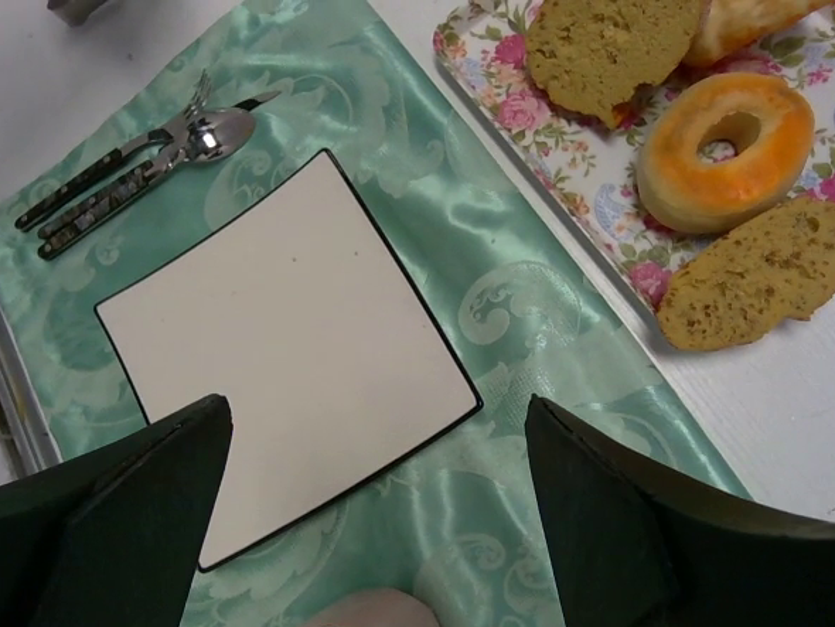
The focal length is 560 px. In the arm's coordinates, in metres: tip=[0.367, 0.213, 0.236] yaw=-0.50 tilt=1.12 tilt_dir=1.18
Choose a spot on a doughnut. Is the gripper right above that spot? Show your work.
Doughnut: at (750, 112)
Where the gripper would land: (461, 445)
Offset right in the picture ≈ 0.173 m
Offset up in the picture ≈ 0.184 m
Picture right, in the arm's axes = (cos(yaw), sin(yaw)) = (cos(-0.50), sin(-0.50)) = (0.878, -0.479)
Picture up, in the arm's axes = (-sin(yaw), cos(yaw)) = (0.479, 0.878)
Move = offset right × picture right + offset up × picture up = 0.173 × (0.878, -0.479) + 0.184 × (0.479, 0.878) = (0.240, 0.079) m
Goal = tip + move = (0.367, 0.213) + (0.240, 0.079) = (0.607, 0.292) m
Length of the move = √(0.240² + 0.079²) = 0.253 m
Lined up (within 0.02 m)? 0.253 ≥ 0.02, so no
